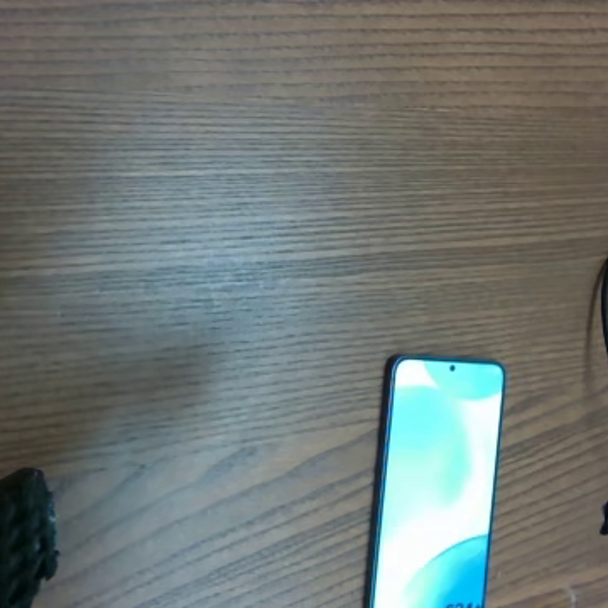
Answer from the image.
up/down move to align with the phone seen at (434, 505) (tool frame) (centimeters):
down: 16.2
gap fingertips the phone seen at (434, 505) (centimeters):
23.3
